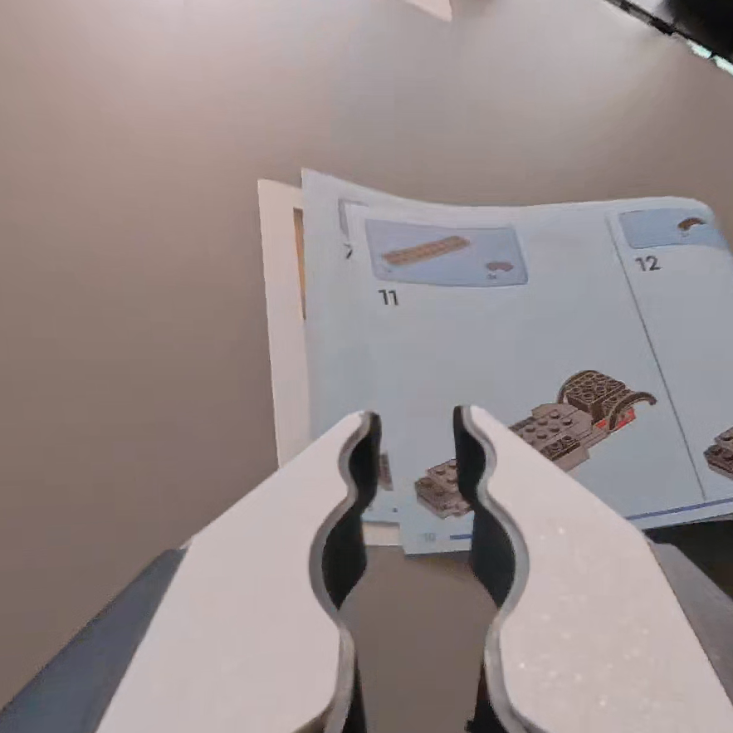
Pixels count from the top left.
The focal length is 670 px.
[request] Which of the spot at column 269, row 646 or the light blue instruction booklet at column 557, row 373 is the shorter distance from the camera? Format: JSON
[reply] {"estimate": "spot at column 269, row 646"}
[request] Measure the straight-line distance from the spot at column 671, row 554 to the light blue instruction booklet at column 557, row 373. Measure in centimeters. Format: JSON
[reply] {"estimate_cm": 13.8}
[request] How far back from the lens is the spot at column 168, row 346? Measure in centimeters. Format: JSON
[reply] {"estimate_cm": 18.5}
